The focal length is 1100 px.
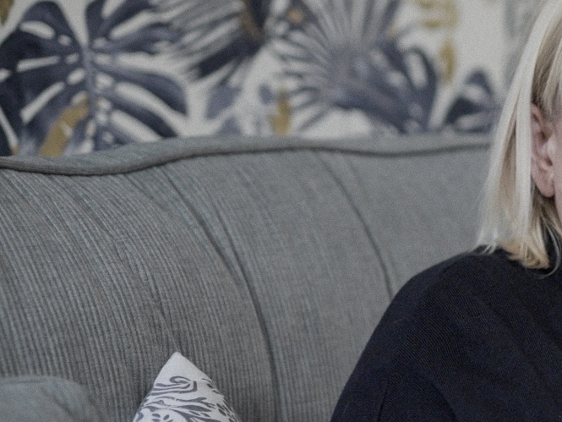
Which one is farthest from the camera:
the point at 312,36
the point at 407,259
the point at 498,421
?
the point at 312,36

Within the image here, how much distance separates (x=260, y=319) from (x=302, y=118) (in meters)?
0.66

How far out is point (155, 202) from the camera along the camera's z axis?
117cm

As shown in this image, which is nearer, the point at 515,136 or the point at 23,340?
the point at 23,340

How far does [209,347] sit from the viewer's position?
1093mm

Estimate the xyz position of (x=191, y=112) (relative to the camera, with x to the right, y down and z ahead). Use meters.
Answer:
(-0.13, -0.14, 1.60)

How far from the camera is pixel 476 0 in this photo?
6.69ft

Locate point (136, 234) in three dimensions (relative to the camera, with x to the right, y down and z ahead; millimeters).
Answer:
(-140, 23, 1107)

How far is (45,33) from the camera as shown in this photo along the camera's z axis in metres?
1.40

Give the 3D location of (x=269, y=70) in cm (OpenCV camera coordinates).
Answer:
(-2, -22, 172)

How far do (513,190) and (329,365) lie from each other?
11.0 inches

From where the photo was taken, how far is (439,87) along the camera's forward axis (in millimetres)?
2003

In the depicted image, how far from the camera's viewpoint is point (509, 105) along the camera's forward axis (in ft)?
3.73

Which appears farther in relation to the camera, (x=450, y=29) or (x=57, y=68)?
(x=450, y=29)

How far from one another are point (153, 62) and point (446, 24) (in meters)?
0.67

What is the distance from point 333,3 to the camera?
5.89 feet

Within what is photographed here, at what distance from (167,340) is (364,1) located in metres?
0.95

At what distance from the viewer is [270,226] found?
125 cm

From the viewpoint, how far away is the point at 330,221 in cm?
133

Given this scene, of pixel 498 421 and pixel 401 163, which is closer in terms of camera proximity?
pixel 498 421

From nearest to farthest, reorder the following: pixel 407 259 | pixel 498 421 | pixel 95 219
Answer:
pixel 498 421 → pixel 95 219 → pixel 407 259

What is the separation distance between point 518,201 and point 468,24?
953 mm

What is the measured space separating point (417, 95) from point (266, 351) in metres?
0.92
